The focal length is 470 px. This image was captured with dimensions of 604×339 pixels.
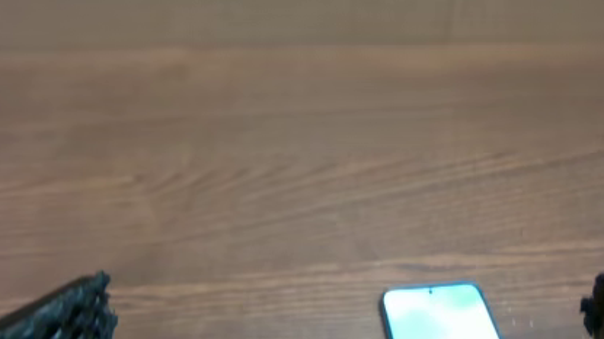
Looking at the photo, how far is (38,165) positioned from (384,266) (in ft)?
1.068

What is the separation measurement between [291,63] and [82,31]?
26.8 cm

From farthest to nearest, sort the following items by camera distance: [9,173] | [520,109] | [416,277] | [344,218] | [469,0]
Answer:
[469,0] → [520,109] → [9,173] → [344,218] → [416,277]

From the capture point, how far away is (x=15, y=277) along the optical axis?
1.181 ft

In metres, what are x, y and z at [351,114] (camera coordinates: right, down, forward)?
(0.056, -0.062, 0.522)

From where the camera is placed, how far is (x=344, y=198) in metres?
0.424

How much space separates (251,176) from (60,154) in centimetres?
18.2

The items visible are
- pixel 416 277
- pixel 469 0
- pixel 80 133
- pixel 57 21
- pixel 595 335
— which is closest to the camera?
pixel 595 335

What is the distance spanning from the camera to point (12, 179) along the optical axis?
43.5 cm

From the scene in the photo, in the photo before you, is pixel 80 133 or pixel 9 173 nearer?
pixel 9 173

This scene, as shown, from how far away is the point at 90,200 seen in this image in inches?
16.45

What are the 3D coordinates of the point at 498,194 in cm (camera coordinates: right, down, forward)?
(18.4, 2.3, 43.3)

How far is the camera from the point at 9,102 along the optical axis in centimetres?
52.4

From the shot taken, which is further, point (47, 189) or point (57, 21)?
point (57, 21)

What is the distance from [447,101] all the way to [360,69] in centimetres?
12.1

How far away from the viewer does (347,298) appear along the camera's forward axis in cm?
34.9

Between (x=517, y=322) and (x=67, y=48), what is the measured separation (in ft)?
1.962

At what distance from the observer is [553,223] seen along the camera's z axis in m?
0.405

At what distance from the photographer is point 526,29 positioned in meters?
0.673

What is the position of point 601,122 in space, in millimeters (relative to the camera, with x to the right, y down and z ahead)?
(350, -54, 521)

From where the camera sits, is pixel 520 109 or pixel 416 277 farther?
pixel 520 109

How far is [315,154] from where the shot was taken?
0.469 m

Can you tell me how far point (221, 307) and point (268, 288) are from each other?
3.5 cm
